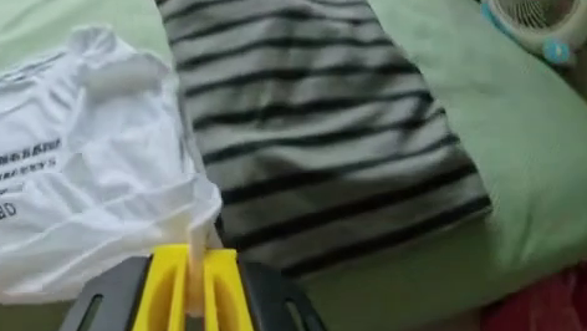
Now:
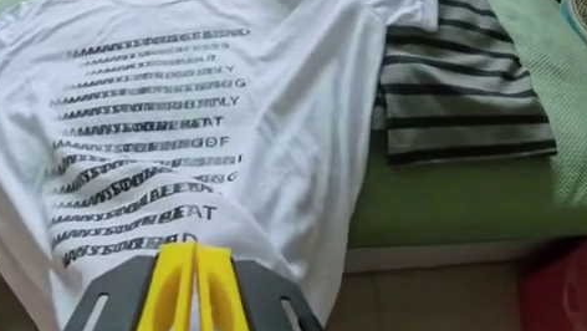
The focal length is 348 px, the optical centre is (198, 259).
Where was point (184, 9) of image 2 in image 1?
[20, 118]
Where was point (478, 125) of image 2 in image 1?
[370, 211]
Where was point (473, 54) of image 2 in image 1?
[359, 106]
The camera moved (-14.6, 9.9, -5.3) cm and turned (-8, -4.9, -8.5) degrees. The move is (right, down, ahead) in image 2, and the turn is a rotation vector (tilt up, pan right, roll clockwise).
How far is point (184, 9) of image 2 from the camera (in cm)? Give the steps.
Match in image 1: (20, 118)
Lens distortion: too large to triangulate
Estimated depth ≈ 43.7 cm
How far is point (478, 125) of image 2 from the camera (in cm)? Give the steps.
Match in image 1: (370, 211)
Lens distortion: too large to triangulate
Estimated depth ≈ 30.4 cm
